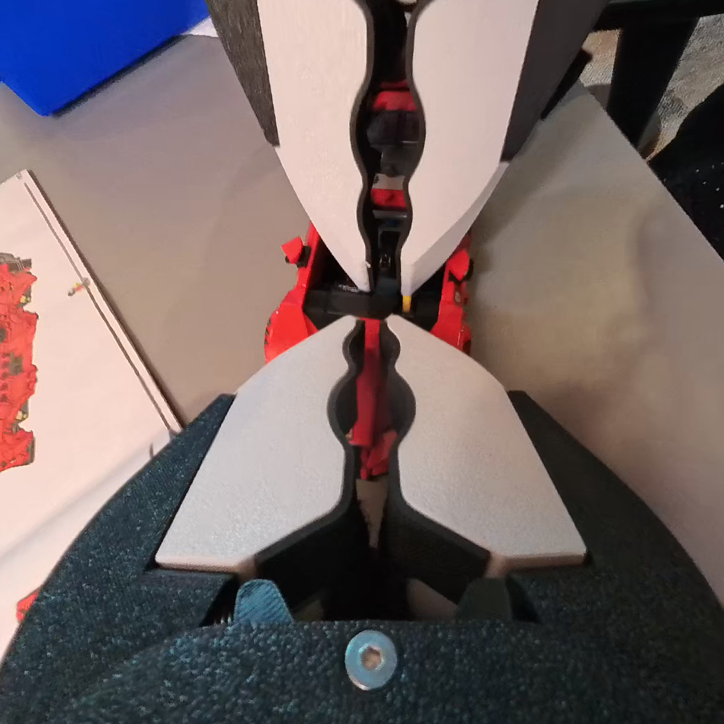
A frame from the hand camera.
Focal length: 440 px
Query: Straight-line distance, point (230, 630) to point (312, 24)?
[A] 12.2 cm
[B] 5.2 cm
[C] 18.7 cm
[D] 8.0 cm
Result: [A] 12.2 cm
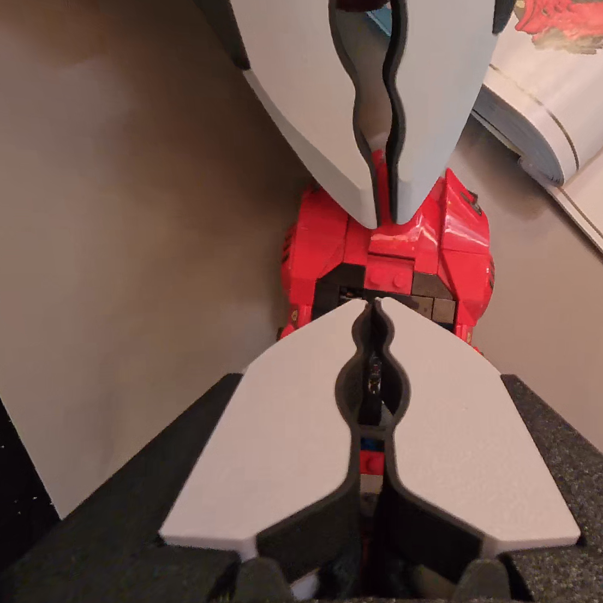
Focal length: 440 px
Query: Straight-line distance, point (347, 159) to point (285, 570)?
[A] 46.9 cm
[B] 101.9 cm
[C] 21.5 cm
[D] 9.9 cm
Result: [D] 9.9 cm
